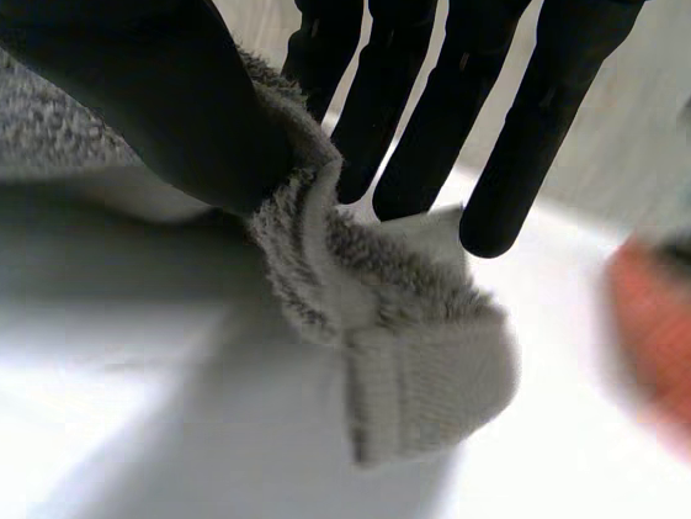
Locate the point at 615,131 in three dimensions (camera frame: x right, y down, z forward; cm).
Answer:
(30.8, -14.6, 55.1)

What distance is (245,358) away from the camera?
18.4cm

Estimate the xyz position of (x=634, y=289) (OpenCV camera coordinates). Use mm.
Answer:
(178, 18, 301)

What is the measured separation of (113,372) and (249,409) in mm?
46

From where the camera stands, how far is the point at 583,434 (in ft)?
0.731

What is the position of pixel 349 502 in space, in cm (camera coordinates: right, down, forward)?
(0.1, 7.5, 15.2)

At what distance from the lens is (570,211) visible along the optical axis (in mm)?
598

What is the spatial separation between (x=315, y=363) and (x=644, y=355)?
0.160 meters

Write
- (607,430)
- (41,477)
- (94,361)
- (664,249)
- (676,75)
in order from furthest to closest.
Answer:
(676,75)
(664,249)
(607,430)
(94,361)
(41,477)

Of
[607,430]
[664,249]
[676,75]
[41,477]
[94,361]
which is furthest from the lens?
[676,75]

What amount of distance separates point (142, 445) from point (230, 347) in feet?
0.165

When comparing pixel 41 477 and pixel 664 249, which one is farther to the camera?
pixel 664 249

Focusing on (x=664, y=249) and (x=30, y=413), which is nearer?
(x=30, y=413)

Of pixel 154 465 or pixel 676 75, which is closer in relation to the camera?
pixel 154 465

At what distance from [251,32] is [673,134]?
1.705ft

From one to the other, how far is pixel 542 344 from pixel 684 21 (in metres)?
0.435

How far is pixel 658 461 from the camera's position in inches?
8.82

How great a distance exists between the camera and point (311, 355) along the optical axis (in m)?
0.199

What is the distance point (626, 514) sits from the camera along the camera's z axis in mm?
189

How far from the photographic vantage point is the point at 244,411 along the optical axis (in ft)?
0.543

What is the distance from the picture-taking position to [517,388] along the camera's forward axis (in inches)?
9.27

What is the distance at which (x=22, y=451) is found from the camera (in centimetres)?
12.9

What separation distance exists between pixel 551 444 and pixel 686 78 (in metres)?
0.493
